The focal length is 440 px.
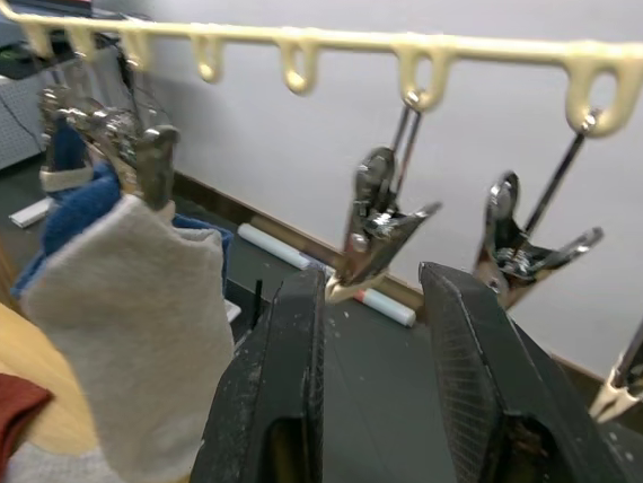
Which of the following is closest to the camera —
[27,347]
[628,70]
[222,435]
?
[222,435]

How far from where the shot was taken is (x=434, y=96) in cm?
16.5

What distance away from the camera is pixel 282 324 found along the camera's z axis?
0.250ft

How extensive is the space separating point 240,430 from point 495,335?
1.63 inches

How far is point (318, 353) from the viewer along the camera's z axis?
7.2 centimetres

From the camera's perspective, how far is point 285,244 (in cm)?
135.1

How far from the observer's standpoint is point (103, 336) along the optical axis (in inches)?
8.46

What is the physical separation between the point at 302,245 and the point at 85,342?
44.25 inches

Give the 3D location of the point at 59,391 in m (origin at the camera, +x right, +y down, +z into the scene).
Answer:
(-0.205, 0.117, 0.352)

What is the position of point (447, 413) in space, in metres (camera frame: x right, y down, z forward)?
(0.024, 0.032, 0.083)

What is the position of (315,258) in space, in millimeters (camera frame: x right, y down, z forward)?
(-17, 51, 1330)

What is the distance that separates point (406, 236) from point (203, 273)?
10.5 cm

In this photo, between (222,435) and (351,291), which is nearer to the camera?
(222,435)

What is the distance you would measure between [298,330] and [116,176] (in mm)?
177

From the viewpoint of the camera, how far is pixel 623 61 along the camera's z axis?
11.6cm

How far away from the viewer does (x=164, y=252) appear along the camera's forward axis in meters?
0.207

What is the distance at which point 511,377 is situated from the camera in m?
0.063

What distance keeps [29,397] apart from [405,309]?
3.175 feet

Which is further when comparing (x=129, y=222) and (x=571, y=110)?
(x=129, y=222)

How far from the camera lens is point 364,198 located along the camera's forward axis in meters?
0.187

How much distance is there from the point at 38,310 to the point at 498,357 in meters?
0.197

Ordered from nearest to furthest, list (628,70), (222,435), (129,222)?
(222,435) < (628,70) < (129,222)
